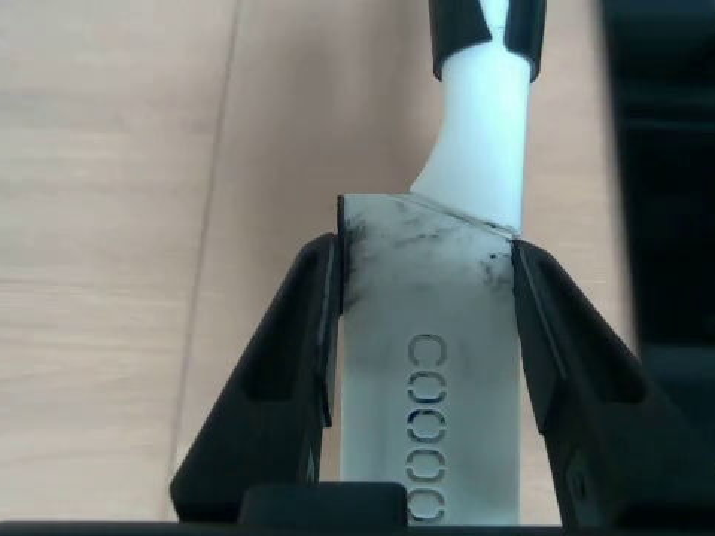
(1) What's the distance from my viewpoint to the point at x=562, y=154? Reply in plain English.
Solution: The point at x=562, y=154 lies at roughly 0.283 metres from the camera.
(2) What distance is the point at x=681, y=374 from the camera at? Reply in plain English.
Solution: The depth of the point at x=681, y=374 is 0.242 metres.
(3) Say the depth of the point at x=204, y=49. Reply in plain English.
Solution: From the look of it, the point at x=204, y=49 is 0.314 metres from the camera.
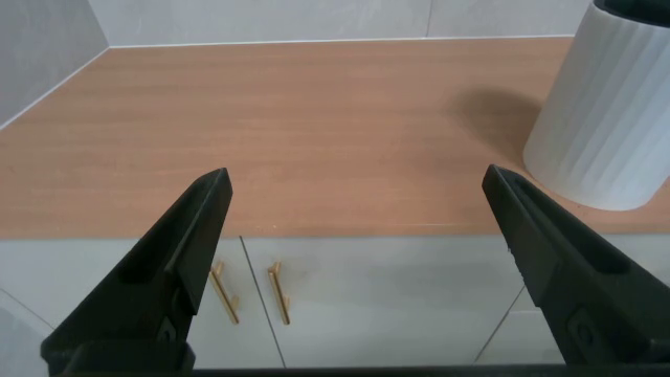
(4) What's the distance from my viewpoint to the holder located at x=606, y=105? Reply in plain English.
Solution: The holder located at x=606, y=105 lies at roughly 0.339 metres from the camera.
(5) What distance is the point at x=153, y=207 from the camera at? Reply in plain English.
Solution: The depth of the point at x=153, y=207 is 0.419 metres.
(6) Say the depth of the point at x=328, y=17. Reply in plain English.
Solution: From the look of it, the point at x=328, y=17 is 0.796 metres from the camera.
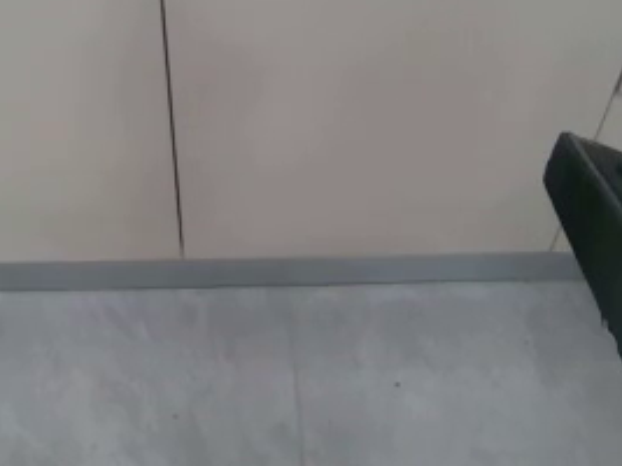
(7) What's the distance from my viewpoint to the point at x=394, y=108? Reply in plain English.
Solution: The point at x=394, y=108 lies at roughly 0.731 metres from the camera.
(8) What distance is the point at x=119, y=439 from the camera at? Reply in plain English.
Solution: The depth of the point at x=119, y=439 is 0.826 metres.
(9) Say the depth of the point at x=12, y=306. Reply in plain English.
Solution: From the look of it, the point at x=12, y=306 is 0.935 metres from the camera.
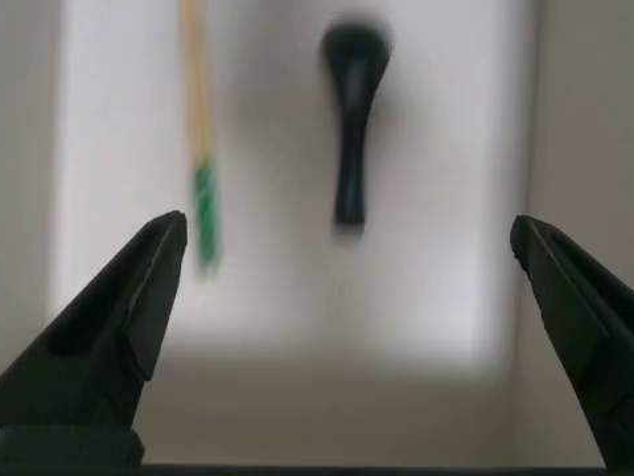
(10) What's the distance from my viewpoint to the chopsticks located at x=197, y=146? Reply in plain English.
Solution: The chopsticks located at x=197, y=146 lie at roughly 0.311 metres from the camera.
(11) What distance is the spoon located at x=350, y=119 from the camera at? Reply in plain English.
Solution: The depth of the spoon located at x=350, y=119 is 0.295 metres.
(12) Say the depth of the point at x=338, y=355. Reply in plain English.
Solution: From the look of it, the point at x=338, y=355 is 0.315 metres from the camera.
